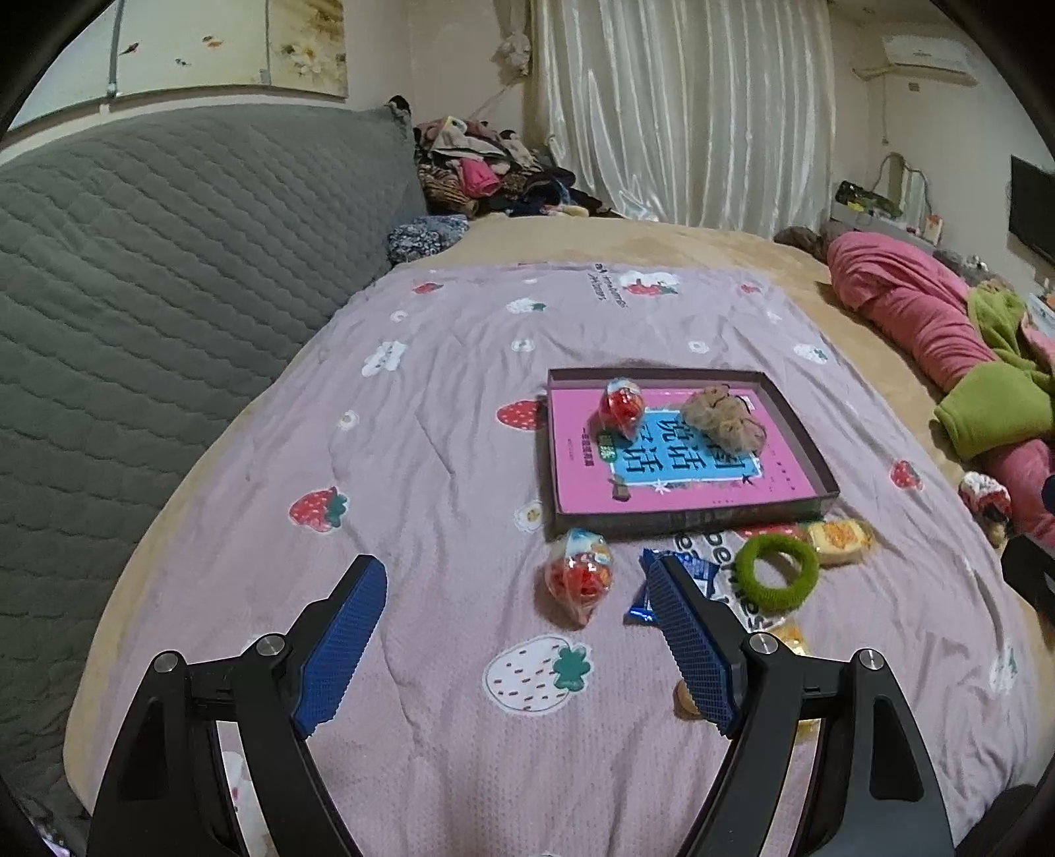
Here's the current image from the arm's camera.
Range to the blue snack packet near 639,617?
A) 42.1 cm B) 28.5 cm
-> B
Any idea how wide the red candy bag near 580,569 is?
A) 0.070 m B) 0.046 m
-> B
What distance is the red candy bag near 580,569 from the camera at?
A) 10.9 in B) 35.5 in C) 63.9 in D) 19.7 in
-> A
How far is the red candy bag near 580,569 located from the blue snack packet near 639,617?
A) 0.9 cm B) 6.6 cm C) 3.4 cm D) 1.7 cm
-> B
